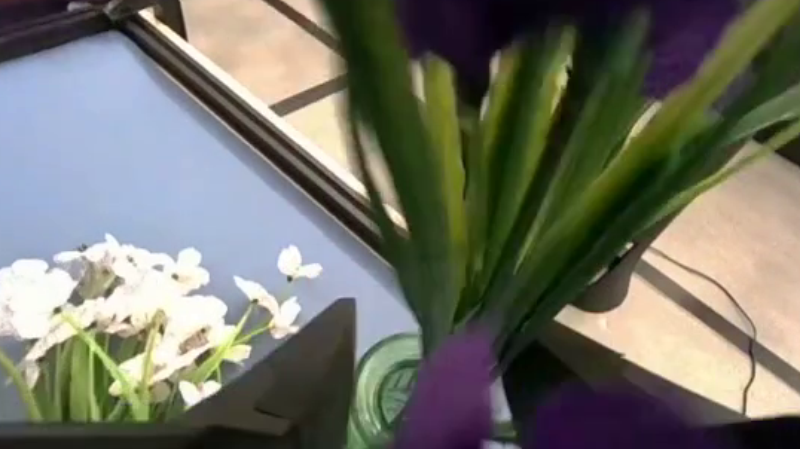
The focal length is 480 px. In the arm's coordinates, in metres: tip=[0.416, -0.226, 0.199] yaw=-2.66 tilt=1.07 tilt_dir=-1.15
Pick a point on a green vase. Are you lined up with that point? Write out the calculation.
Green vase: pixel (385, 372)
Where the gripper would land if it went straight down: (437, 323)
Gap right in the picture ≈ -0.004 m
Gap up in the picture ≈ 0.018 m, ignoring height (the point only appears below the landing spot because of the viewpoint)
Picture right, in the arm's axes = (cos(yaw), sin(yaw)) = (cos(-2.66), sin(-2.66)) = (-0.886, -0.463)
Picture up, in the arm's axes = (-sin(yaw), cos(yaw)) = (0.463, -0.886)
Move = gap right × picture right + gap up × picture up = -0.004 × (-0.886, -0.463) + 0.018 × (0.463, -0.886) = (0.012, -0.014) m
New position = tip + move = (0.416, -0.226) + (0.012, -0.014) = (0.428, -0.240) m
Length of the move = √(0.012² + (-0.014)²) = 0.018 m
Lined up (within 0.02 m)? 0.018 < 0.02, so yes
